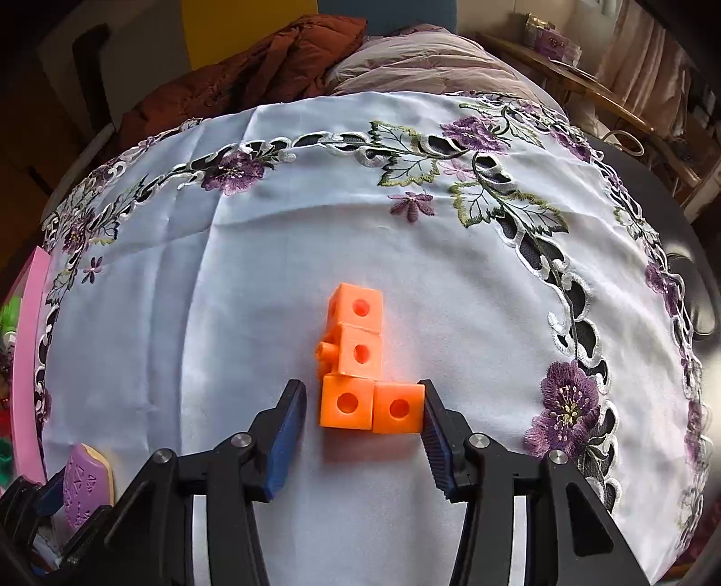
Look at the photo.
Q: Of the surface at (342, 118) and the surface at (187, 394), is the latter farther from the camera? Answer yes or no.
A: no
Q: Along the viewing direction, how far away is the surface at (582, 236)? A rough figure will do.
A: Around 15 cm.
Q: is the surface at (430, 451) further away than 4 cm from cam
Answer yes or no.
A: yes
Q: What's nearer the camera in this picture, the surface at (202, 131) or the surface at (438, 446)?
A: The surface at (438, 446) is nearer the lens.
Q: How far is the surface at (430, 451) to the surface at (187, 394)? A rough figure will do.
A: Somewhere around 12 cm.
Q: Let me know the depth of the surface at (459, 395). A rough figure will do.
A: Maybe 12 cm.
